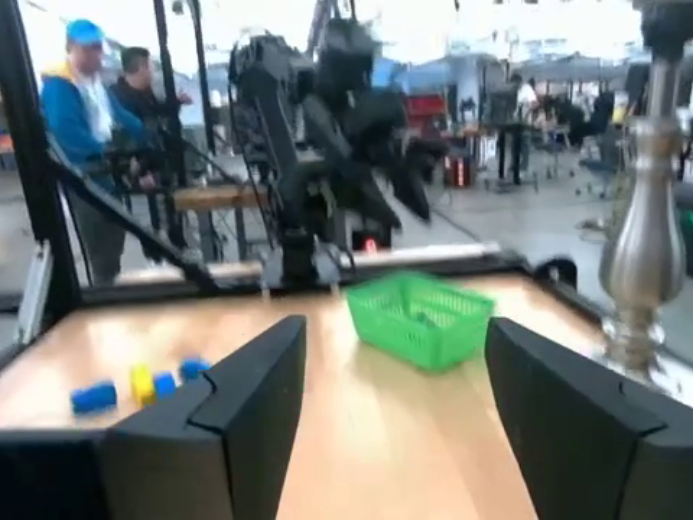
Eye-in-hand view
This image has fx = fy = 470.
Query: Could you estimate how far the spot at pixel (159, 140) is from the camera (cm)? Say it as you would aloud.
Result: two hundred ten centimetres
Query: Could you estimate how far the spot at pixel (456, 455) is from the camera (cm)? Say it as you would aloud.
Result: thirty-six centimetres
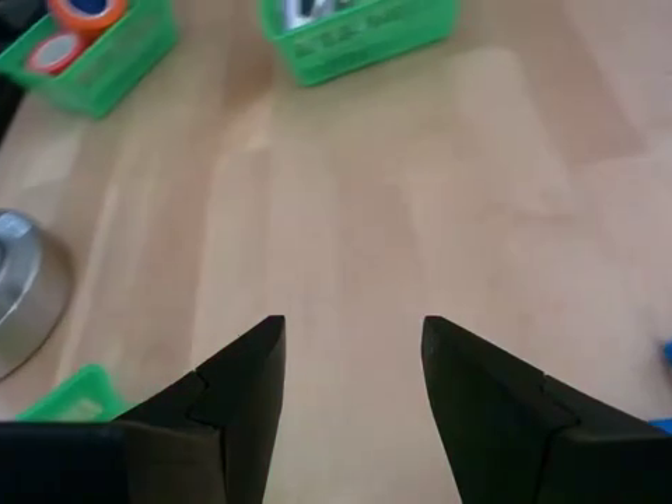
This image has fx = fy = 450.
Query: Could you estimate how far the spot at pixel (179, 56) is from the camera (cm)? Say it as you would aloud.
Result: forty-six centimetres
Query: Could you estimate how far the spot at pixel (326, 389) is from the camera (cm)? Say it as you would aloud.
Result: twenty-four centimetres
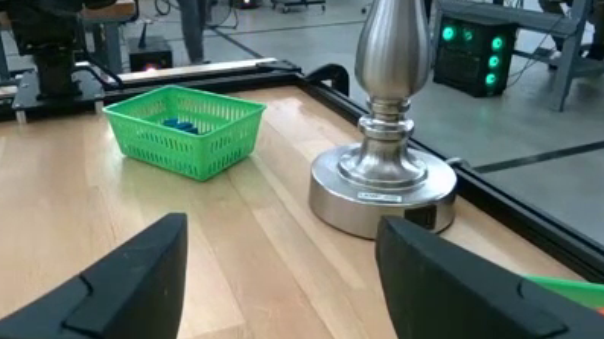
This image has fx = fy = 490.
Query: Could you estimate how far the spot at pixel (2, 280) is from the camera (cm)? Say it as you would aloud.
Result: thirty-four centimetres
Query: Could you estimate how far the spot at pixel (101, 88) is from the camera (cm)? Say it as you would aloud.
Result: seventy centimetres
